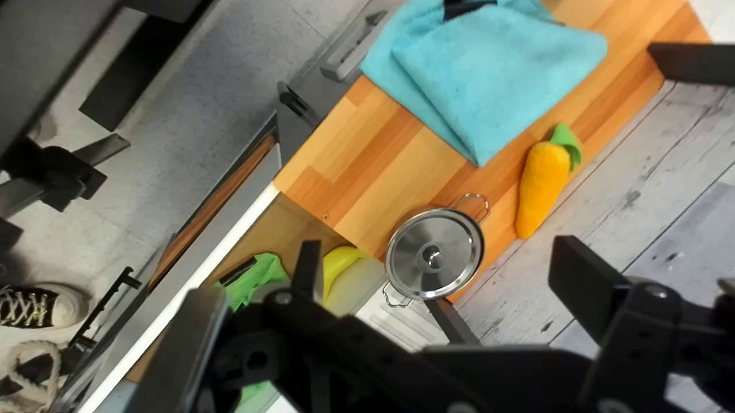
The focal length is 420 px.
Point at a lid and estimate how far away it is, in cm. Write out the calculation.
Position in the image: (434, 245)
Endpoints: (385, 261), (483, 245)
Apparent size = sqrt((483 - 385)^2 + (261 - 245)^2) = 99 px
Actual size ≈ 9.9 cm
Depth = focal length * actual size / apparent size = 420 * 9.9 / 99 = 42.0 cm
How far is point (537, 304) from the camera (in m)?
0.396
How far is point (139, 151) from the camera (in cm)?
90.3
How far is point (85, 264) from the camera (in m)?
0.958
